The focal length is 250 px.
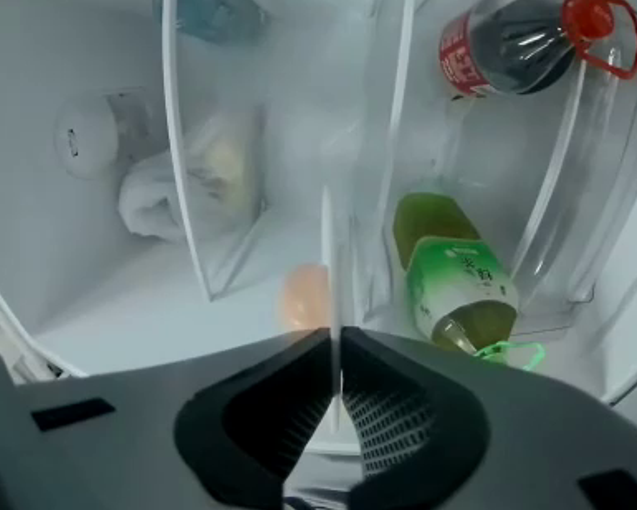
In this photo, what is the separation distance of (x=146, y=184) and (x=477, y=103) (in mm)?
554

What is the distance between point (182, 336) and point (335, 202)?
373 mm

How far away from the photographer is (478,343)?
0.672 ft

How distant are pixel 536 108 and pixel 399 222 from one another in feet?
1.119

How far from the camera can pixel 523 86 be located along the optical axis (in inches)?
5.75

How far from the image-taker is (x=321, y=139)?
0.447 metres

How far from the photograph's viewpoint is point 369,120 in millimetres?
409

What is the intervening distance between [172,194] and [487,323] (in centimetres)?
44.9

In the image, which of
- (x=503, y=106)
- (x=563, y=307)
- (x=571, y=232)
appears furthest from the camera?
(x=503, y=106)

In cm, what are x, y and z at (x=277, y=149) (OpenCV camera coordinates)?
(-8.5, -20.7, 46.7)

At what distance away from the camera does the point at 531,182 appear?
0.360m

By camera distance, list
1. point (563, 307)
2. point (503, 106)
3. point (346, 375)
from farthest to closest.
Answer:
point (503, 106), point (563, 307), point (346, 375)

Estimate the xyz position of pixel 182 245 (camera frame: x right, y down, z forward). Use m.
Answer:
(-0.241, -0.011, 0.421)

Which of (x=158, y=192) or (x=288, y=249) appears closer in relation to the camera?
(x=158, y=192)

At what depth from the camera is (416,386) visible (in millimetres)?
65

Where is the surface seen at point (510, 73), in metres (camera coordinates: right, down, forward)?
(0.162, -0.148, 0.141)

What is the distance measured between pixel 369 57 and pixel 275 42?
17.2 centimetres

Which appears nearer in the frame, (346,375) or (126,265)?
(346,375)

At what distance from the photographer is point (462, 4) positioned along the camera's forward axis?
0.178 meters

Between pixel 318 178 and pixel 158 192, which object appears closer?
pixel 158 192

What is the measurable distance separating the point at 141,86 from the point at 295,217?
0.384 m

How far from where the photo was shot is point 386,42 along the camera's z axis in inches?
12.13

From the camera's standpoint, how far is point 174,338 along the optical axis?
28.0 cm
